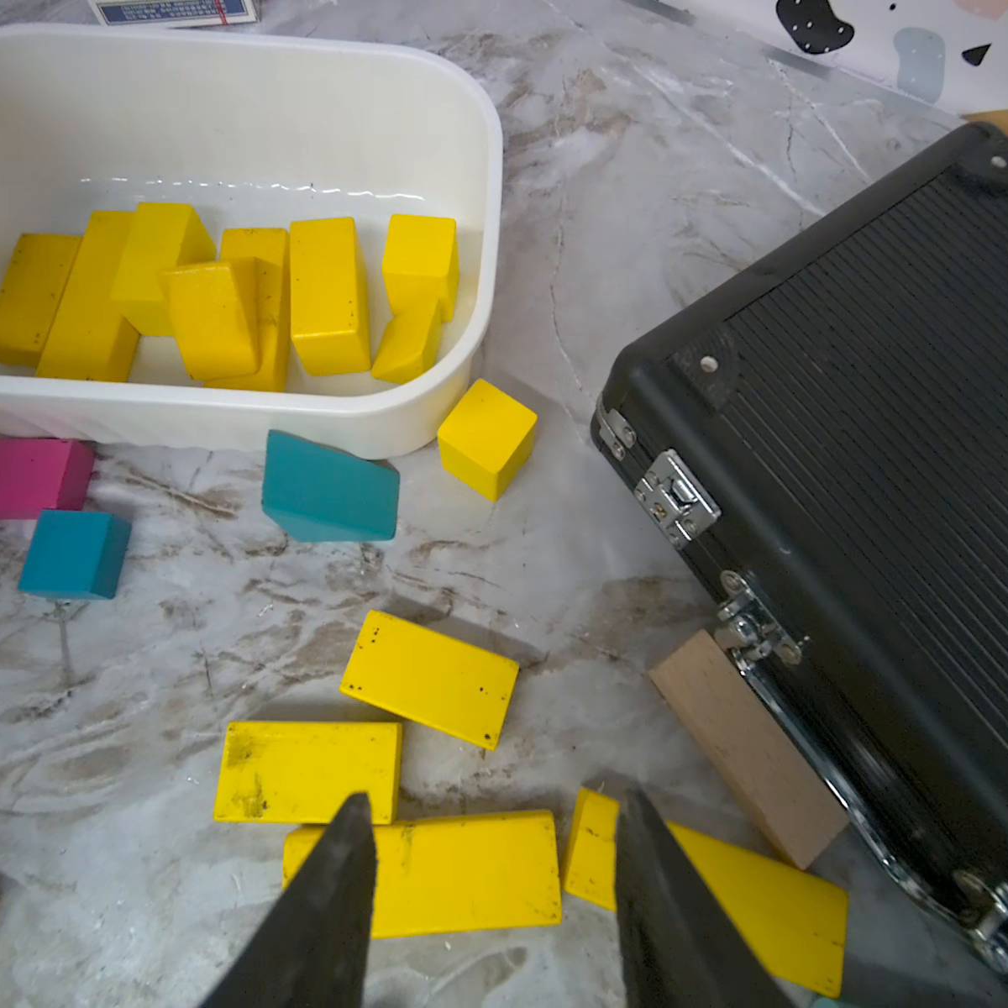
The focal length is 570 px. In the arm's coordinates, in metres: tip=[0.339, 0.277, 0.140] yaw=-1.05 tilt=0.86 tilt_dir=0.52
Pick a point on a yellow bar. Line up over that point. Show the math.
Yellow bar: at (470, 874)
Spot straight below the gripper: (499, 788)
Error right in the picture ≈ -0.009 m
Error up in the picture ≈ -0.024 m
Picture right, in the arm's axes = (cos(yaw), sin(yaw)) = (cos(-1.05), sin(-1.05)) = (0.498, -0.867)
Picture up, in the arm's axes = (-sin(yaw), cos(yaw)) = (0.867, 0.498)
Move = error right × picture right + error up × picture up = -0.009 × (0.498, -0.867) + (-0.024) × (0.867, 0.498) = (-0.025, -0.004) m
Target = tip + move = (0.339, 0.277) + (-0.025, -0.004) = (0.314, 0.273) m
Distance to move = √((-0.025)² + (-0.004)²) = 0.025 m
Already lined up (within 0.02 m)? 0.025 ≥ 0.02, so no
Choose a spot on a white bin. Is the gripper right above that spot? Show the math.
White bin: at (191, 52)
Spot straight below the gripper: (499, 788)
Error right in the picture ≈ -0.133 m
Error up in the picture ≈ 0.267 m
Picture right, in the arm's axes = (cos(yaw), sin(yaw)) = (cos(-1.05), sin(-1.05)) = (0.498, -0.867)
Picture up, in the arm's axes = (-sin(yaw), cos(yaw)) = (0.867, 0.498)
Move = error right × picture right + error up × picture up = -0.133 × (0.498, -0.867) + 0.267 × (0.867, 0.498) = (0.165, 0.248) m
Target = tip + move = (0.339, 0.277) + (0.165, 0.248) = (0.504, 0.525) m
Distance to move = √(0.165² + 0.248²) = 0.298 m
Lined up (within 0.02 m)? 0.298 ≥ 0.02, so no
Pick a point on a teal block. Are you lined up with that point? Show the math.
Teal block: at (330, 484)
Spot straight below the gripper: (499, 788)
Error right in the picture ≈ -0.066 m
Error up in the picture ≈ 0.100 m
Picture right, in the arm's axes = (cos(yaw), sin(yaw)) = (cos(-1.05), sin(-1.05)) = (0.498, -0.867)
Picture up, in the arm's axes = (-sin(yaw), cos(yaw)) = (0.867, 0.498)
Move = error right × picture right + error up × picture up = -0.066 × (0.498, -0.867) + 0.100 × (0.867, 0.498) = (0.054, 0.107) m
Target = tip + move = (0.339, 0.277) + (0.054, 0.107) = (0.393, 0.384) m
Distance to move = √(0.054² + 0.107²) = 0.120 m
Lined up (within 0.02 m)? 0.120 ≥ 0.02, so no
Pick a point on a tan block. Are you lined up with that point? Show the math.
Tan block: at (739, 741)
Spot straight below the gripper: (499, 788)
Error right in the picture ≈ 0.086 m
Error up in the picture ≈ 0.015 m
Picture right, in the arm's axes = (cos(yaw), sin(yaw)) = (cos(-1.05), sin(-1.05)) = (0.498, -0.867)
Picture up, in the arm's axes = (-sin(yaw), cos(yaw)) = (0.867, 0.498)
Move = error right × picture right + error up × picture up = 0.086 × (0.498, -0.867) + 0.015 × (0.867, 0.498) = (0.056, -0.067) m
Target = tip + move = (0.339, 0.277) + (0.056, -0.067) = (0.395, 0.210) m
Distance to move = √(0.056² + (-0.067)²) = 0.087 m
Lined up (within 0.02 m)? 0.087 ≥ 0.02, so no
